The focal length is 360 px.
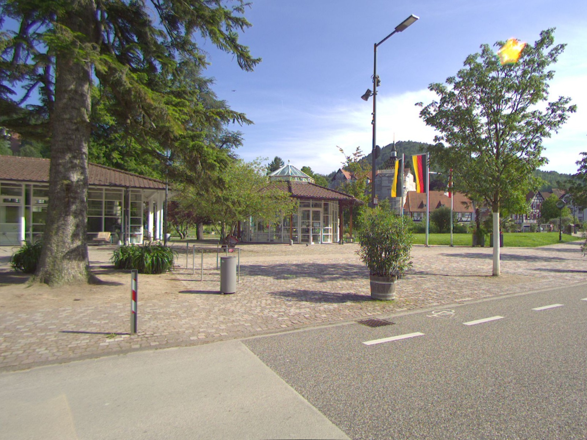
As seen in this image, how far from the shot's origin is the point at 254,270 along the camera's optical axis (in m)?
11.2

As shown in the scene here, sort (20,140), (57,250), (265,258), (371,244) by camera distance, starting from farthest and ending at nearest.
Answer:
(265,258) > (20,140) > (57,250) > (371,244)

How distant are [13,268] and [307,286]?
8186mm

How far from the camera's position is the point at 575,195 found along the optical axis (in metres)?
17.6

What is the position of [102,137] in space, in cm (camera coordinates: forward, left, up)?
(5469, 2815, 1173)

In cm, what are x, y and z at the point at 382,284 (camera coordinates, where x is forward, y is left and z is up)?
(759, -189, -131)

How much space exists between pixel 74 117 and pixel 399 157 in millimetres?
24627

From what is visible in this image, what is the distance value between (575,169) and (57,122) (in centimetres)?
2403

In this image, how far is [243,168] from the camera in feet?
58.1

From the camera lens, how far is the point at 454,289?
8641mm

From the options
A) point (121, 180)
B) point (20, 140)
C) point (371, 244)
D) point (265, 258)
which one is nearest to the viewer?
point (371, 244)

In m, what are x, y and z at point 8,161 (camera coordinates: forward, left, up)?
(20.78, 15.83, 3.11)

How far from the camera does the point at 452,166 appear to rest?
11255 millimetres

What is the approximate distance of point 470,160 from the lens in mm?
11803

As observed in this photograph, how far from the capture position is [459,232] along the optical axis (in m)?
38.7

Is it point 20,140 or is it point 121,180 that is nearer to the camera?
point 20,140

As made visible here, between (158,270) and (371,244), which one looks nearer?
(371,244)

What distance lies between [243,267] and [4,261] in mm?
7418

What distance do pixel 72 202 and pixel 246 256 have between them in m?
7.31

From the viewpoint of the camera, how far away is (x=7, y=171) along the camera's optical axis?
18764 millimetres

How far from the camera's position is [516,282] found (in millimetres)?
9779

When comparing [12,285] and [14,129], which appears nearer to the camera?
[12,285]

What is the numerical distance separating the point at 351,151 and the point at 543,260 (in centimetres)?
2414
